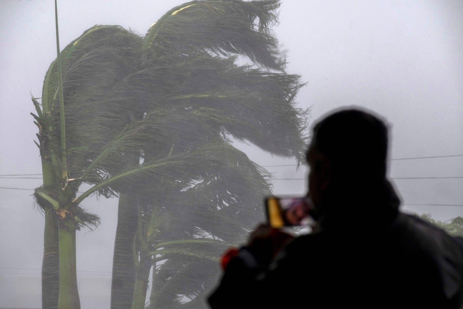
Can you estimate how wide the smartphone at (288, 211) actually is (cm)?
Maybe 8.2cm.
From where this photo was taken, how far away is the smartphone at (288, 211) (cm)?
Approximately 138.2cm.
